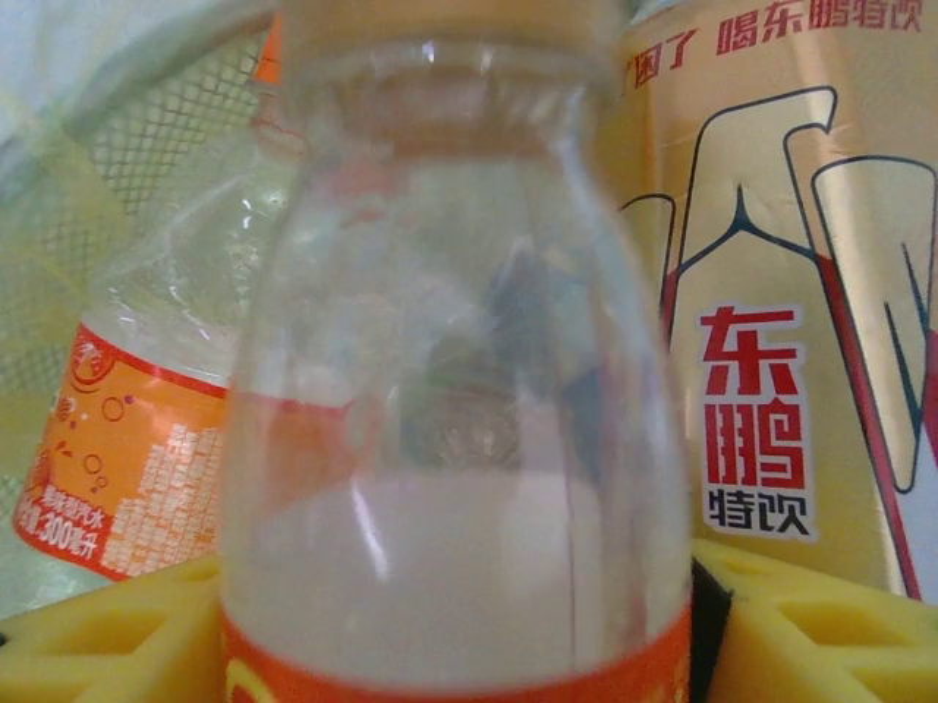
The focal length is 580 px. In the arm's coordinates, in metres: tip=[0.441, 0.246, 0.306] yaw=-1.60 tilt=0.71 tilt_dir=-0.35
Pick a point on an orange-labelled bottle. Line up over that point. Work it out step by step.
Orange-labelled bottle: at (139, 469)
Going straight down, the gripper lands at: (471, 570)
Gap right in the picture: about -0.055 m
Gap up in the picture: about 0.016 m
Picture right, in the arm's axes = (cos(yaw), sin(yaw)) = (cos(-1.60), sin(-1.60)) = (-0.029, -1.000)
Picture up, in the arm's axes = (-sin(yaw), cos(yaw)) = (1.000, -0.029)
Move = gap right * picture right + gap up * picture up = -0.055 * (-0.029, -1.000) + 0.016 * (1.000, -0.029) = (0.018, 0.055) m
Target = tip + move = (0.441, 0.246) + (0.018, 0.055) = (0.459, 0.301) m
Distance to move = sqrt(0.018^2 + 0.055^2) = 0.058 m
Already lined up (within 0.02 m)? 0.058 >= 0.02, so no
